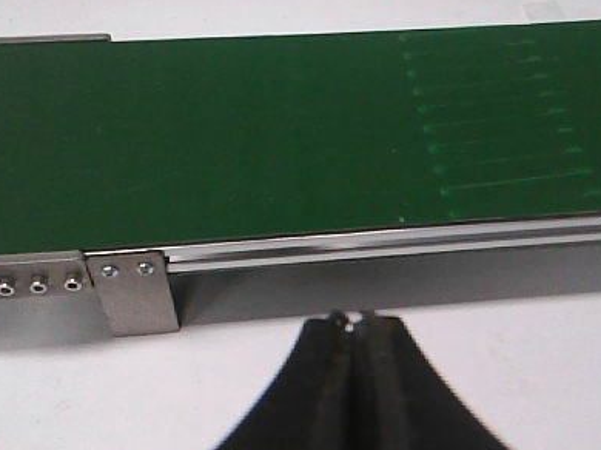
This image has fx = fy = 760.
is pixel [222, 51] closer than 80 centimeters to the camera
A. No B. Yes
B. Yes

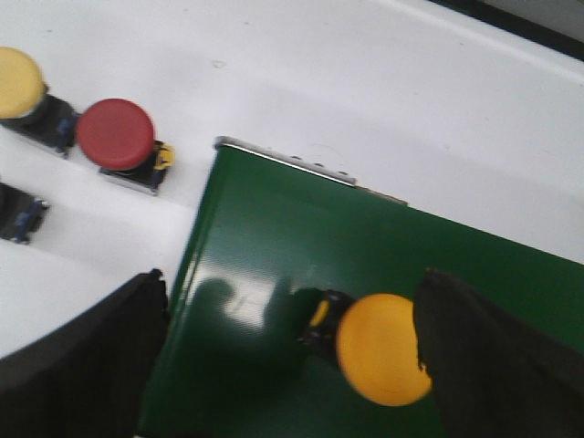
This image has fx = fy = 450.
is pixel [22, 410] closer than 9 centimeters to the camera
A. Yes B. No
A. Yes

